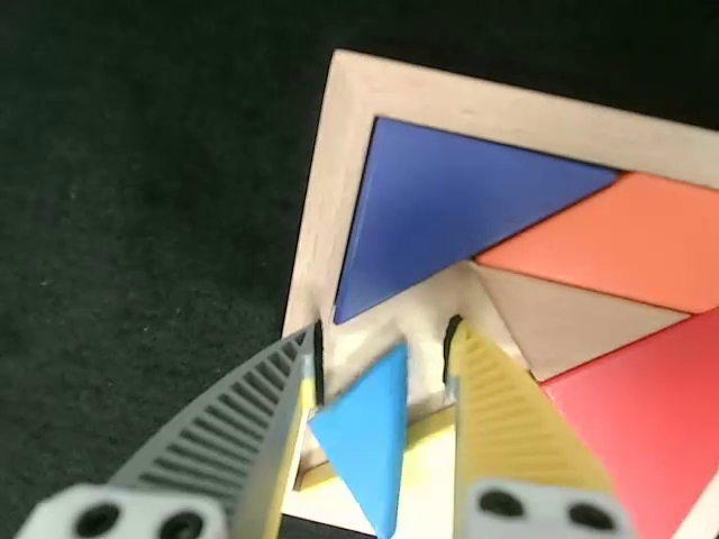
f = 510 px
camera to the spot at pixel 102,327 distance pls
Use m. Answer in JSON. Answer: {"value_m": 0.14}
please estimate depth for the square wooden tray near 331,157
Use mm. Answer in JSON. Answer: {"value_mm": 108}
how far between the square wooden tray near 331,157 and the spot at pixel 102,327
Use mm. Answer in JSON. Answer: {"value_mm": 79}
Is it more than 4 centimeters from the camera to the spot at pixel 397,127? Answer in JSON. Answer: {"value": true}
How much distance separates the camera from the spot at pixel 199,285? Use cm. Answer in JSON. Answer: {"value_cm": 13}
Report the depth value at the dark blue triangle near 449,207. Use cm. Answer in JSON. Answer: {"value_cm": 11}
